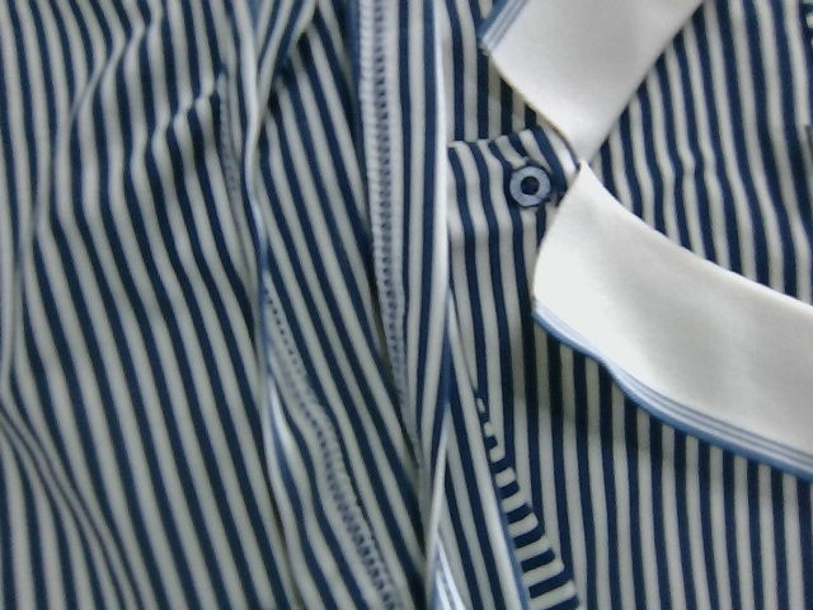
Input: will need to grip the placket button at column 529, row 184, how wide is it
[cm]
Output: 1.0 centimeters
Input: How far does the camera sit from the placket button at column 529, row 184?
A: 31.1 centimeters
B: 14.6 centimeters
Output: B
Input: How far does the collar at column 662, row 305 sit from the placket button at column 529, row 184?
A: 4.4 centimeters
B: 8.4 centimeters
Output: A
